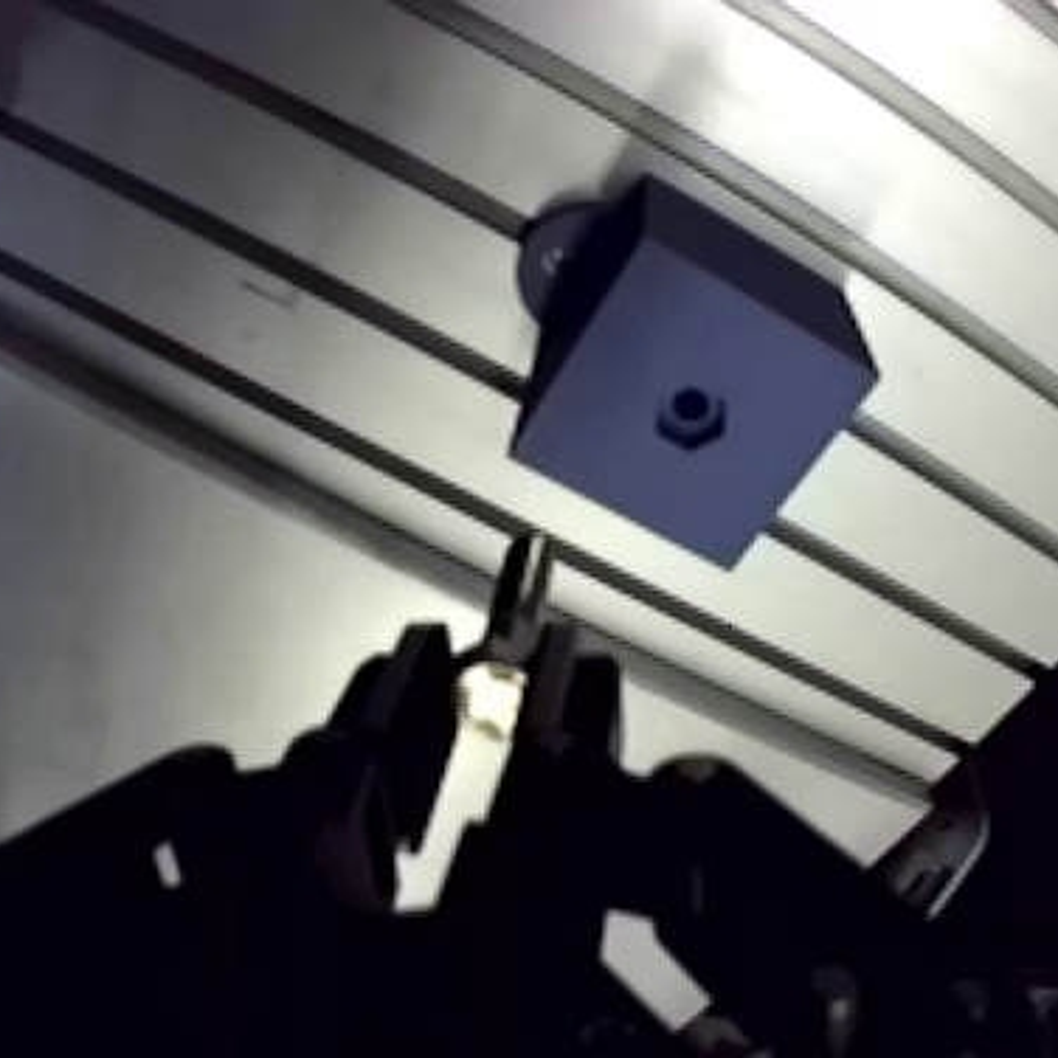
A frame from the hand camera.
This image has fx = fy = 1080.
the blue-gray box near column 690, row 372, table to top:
7.1 centimetres.
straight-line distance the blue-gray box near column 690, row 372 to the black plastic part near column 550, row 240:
7.7 centimetres.
